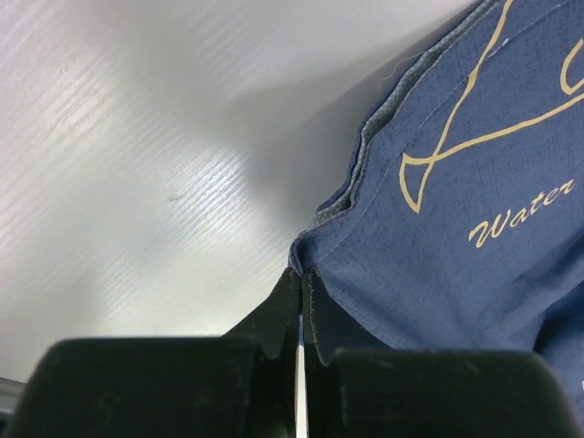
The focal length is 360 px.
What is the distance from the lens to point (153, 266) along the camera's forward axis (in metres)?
0.200

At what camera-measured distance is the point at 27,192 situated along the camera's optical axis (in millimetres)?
155

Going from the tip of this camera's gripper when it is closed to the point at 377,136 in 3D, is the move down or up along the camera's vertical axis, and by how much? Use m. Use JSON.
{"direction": "up", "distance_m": 0.056}

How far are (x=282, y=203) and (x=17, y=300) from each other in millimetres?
150

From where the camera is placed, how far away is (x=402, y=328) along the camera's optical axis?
0.719 feet

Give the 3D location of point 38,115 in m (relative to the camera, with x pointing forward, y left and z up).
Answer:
(0.139, 0.102, 0.041)

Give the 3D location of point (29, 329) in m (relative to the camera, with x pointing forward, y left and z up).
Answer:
(0.200, 0.152, -0.063)

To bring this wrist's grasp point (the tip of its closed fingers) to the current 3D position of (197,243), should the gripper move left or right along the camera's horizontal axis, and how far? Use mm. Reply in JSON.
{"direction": "left", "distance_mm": 56}

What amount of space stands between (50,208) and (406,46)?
17.8 cm

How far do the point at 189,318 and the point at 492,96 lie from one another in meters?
0.213

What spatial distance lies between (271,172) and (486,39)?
0.111m

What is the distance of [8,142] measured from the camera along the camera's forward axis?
0.142 metres

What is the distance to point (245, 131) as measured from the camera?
0.164 metres

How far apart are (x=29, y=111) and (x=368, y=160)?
5.48 inches

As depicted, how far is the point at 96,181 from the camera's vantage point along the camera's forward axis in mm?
161

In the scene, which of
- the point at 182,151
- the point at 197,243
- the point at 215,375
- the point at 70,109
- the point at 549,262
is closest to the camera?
the point at 215,375

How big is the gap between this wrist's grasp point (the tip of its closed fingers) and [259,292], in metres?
0.093

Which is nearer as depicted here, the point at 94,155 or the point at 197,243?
the point at 94,155

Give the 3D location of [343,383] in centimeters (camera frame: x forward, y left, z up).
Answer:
(3.2, -0.4, -1.5)

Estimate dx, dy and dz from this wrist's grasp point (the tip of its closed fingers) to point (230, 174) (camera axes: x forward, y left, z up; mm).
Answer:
(26, 34, 41)

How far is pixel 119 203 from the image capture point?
17.1cm

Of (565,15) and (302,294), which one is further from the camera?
(565,15)

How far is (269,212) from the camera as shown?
19.5 cm

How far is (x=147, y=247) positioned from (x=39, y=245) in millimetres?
49

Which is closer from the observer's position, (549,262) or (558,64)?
(558,64)

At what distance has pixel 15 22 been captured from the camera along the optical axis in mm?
120

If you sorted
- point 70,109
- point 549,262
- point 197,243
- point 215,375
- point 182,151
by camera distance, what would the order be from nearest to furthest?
1. point 215,375
2. point 70,109
3. point 182,151
4. point 197,243
5. point 549,262
